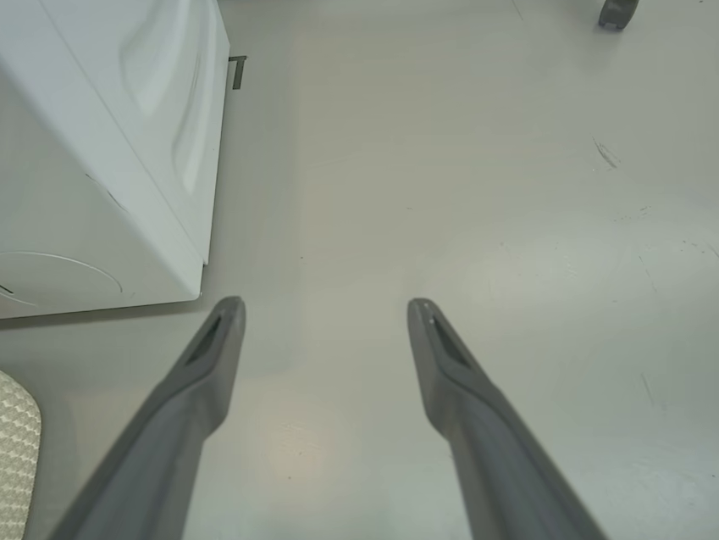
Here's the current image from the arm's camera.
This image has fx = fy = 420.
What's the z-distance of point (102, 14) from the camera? 245 mm.
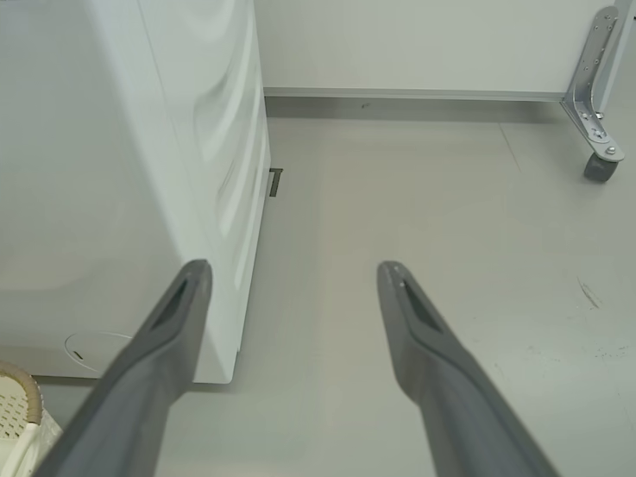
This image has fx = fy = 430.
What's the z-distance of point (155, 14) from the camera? 239 mm.
